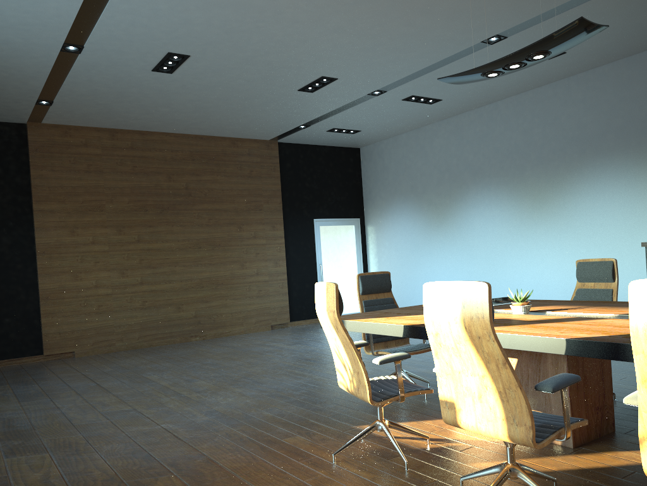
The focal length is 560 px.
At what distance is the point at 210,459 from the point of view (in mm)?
3690

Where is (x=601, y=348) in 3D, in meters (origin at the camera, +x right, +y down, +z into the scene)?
(1.28, 0.37, 2.58)

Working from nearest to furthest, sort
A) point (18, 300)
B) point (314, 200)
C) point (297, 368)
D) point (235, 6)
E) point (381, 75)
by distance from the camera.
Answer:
point (235, 6) < point (297, 368) < point (381, 75) < point (18, 300) < point (314, 200)

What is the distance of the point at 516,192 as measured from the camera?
9.06 meters

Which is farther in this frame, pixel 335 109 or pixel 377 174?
pixel 377 174

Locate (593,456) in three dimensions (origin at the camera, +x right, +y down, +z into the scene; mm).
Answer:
(1592, 1104, 3299)

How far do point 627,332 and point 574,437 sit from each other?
3.23ft

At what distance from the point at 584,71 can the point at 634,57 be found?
700 millimetres

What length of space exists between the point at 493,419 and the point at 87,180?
829 cm

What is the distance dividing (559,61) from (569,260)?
111 inches

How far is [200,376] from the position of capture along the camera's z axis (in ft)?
21.7

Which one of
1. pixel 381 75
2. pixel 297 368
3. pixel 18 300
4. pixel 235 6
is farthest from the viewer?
pixel 18 300

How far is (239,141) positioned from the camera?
10636mm

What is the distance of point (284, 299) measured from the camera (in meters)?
11.1

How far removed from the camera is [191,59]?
6551mm

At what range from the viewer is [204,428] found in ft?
14.6

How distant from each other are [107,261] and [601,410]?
7833 millimetres

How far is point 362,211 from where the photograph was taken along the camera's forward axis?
12365 mm

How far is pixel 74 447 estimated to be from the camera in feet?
13.6

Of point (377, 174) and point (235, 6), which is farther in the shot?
point (377, 174)

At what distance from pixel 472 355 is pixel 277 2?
4134mm

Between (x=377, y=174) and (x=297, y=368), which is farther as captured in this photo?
(x=377, y=174)

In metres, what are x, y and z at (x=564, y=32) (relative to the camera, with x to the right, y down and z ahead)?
(1.50, -1.46, 3.47)
